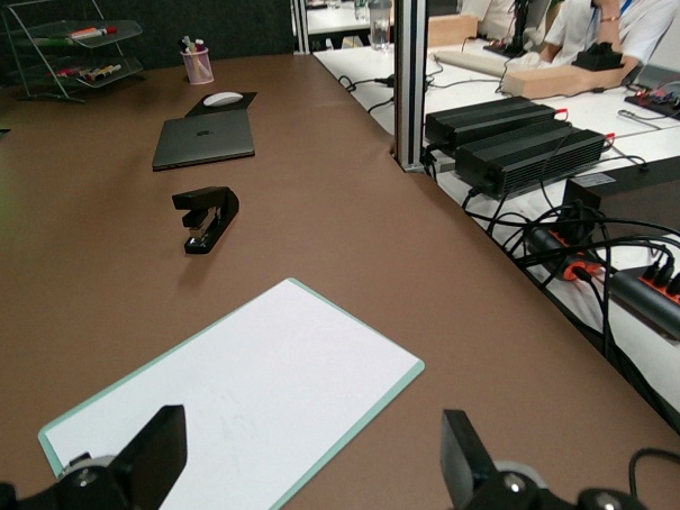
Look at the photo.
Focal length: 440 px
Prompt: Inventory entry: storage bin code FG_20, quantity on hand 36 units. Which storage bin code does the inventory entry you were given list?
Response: The entry lists storage bin code FG_20.

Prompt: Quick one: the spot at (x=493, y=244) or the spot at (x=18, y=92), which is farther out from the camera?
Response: spot at (x=18, y=92)

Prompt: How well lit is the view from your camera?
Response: Fairly bright, even indoor light.

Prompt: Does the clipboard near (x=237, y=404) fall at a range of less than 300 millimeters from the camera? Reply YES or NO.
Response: NO

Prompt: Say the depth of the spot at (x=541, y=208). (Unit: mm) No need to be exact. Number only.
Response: 681

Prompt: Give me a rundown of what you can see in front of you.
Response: A whiteboard with a pale green border lies on a brown tabletop, with a black stapler, a closed dark laptop, a white mouse, a pink cup of pens and a tiered wire rack farther back. To the right, beyond a metal post, a white table holds black boxes, power strips and a tangle of black cables, and part of a person in a white top is visible. Two dark gripper fingers show at the bottom edge.

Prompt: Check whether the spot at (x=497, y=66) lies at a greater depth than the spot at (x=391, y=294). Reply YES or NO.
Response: YES

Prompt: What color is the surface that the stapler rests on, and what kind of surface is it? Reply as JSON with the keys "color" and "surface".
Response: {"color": "brown", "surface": "tabletop"}

